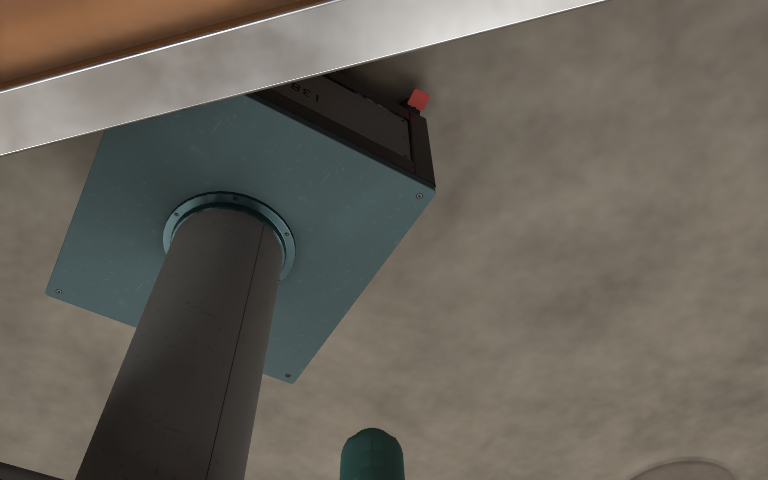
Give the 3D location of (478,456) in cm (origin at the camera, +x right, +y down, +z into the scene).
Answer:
(27.2, 62.3, 188.3)

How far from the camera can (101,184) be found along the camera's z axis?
967mm

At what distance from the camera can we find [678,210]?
4.508 ft

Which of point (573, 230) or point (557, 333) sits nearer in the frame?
point (573, 230)

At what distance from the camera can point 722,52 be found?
3.834 feet

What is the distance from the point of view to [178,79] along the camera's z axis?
281 mm

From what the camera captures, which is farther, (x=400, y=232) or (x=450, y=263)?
(x=450, y=263)

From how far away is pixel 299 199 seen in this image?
3.239ft

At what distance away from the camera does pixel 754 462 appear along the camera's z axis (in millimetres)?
1919

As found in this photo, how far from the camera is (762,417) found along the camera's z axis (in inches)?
70.60

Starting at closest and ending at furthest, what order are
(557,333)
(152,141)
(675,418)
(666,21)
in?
1. (152,141)
2. (666,21)
3. (557,333)
4. (675,418)

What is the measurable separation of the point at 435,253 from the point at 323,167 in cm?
53.8

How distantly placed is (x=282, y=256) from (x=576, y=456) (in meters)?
1.271

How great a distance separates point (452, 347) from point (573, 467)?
25.16 inches

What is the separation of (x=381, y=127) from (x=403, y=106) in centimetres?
16.6

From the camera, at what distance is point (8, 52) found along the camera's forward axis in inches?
11.14

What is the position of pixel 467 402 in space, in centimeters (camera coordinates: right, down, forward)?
(22.2, 43.1, 173.9)

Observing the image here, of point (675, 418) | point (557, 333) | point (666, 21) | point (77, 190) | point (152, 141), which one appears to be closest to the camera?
point (152, 141)

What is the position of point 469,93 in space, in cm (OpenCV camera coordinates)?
(15.8, -27.1, 120.9)

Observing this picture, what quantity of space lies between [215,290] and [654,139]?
89.9 centimetres

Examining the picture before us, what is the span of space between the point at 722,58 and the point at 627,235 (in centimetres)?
40.3

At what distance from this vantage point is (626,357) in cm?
164.2

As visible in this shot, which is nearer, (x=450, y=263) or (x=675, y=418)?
(x=450, y=263)
